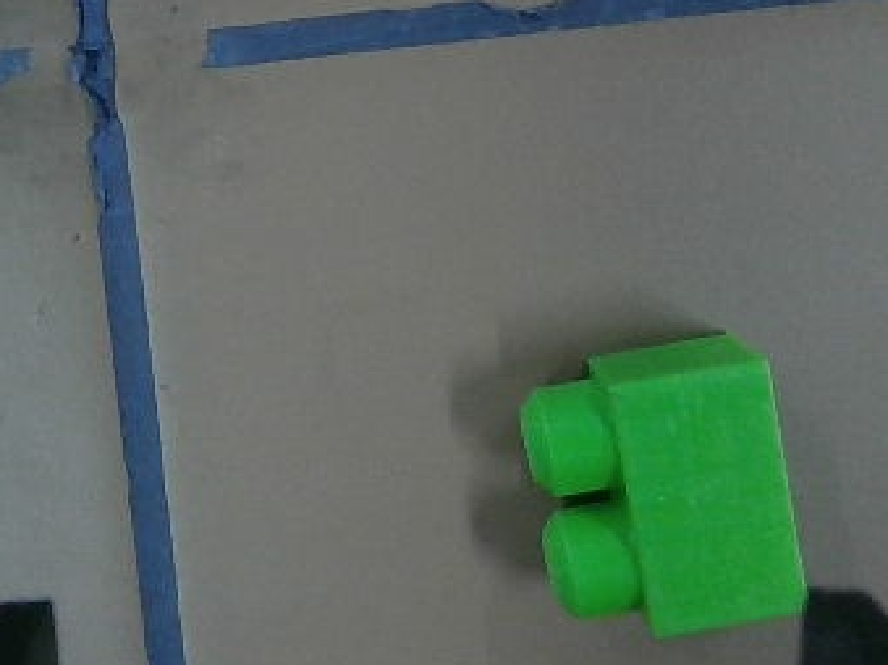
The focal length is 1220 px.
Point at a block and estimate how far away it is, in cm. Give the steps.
Pixel: (661, 462)
Opposite edges: (637, 352), (688, 633)
Size in pixels = sqrt((688 - 637)^2 + (633 - 352)^2) = 286 px
True size: about 6.6 cm
Distance from the camera = focal length * true size / size in pixels = 1220 * 6.6 / 286 = 28.2 cm
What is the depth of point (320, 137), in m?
0.314
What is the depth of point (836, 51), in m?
0.309
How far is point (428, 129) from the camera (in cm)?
31.3
